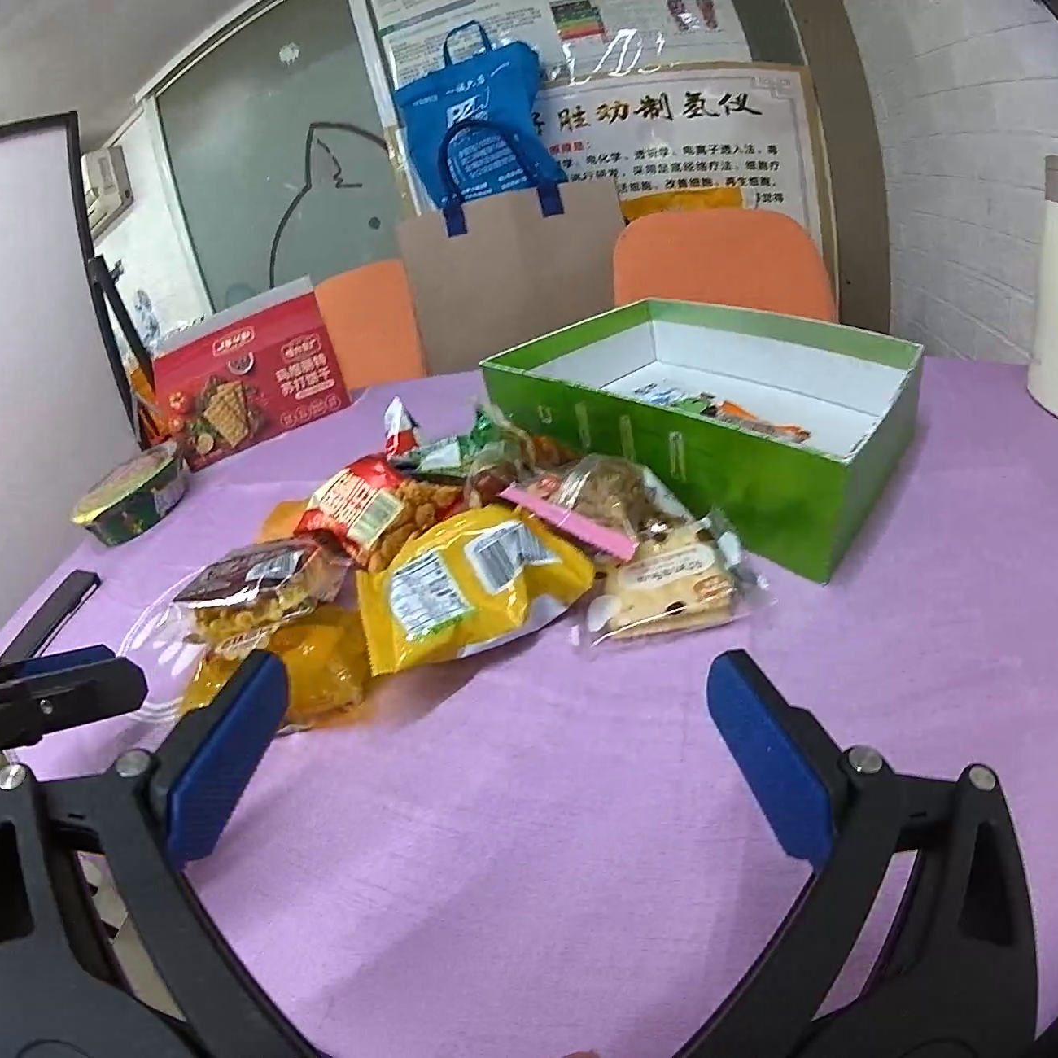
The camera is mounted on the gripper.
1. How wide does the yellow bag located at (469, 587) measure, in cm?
6 centimeters
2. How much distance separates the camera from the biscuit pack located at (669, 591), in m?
0.21 meters
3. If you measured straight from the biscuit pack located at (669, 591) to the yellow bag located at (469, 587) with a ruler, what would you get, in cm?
9 centimeters
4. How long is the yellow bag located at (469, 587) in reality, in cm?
10 centimeters
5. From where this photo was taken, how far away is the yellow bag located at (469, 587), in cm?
22 centimeters
